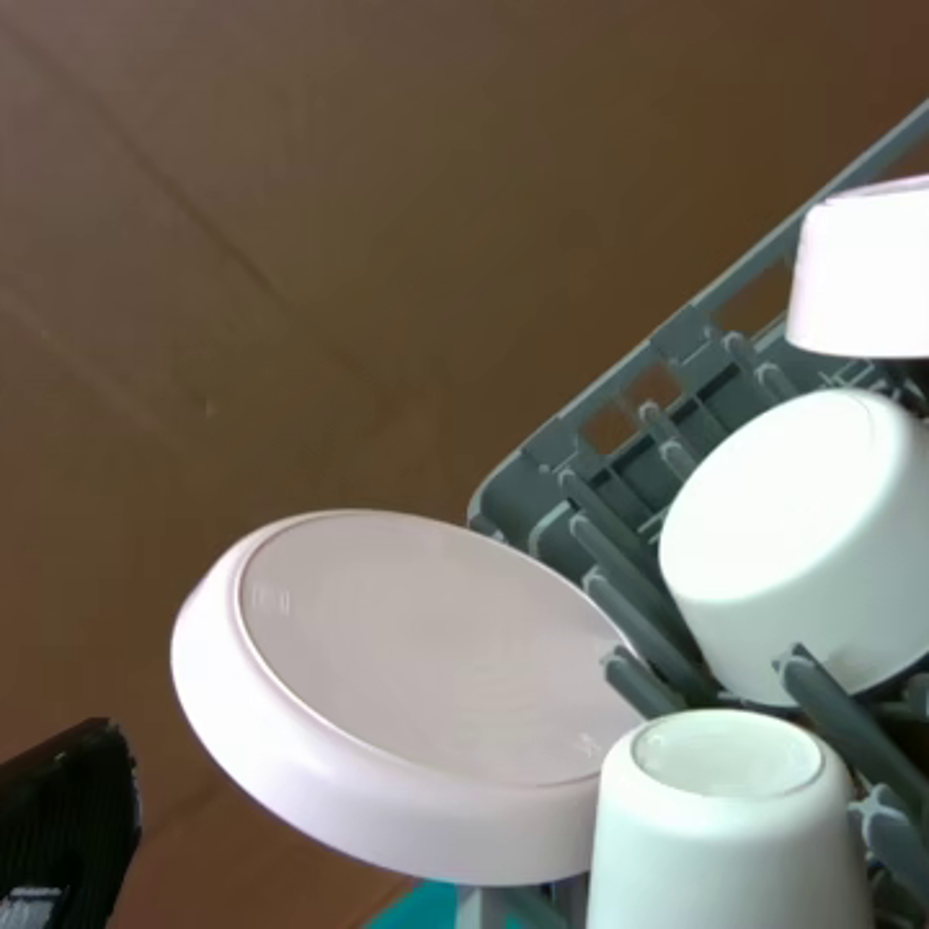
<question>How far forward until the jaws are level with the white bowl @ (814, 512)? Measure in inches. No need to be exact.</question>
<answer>6 in.</answer>
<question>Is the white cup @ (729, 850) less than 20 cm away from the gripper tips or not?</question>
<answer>Yes.</answer>
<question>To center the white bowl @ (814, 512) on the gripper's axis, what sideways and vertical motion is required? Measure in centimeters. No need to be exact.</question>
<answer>Right: 9 cm, down: 5 cm.</answer>
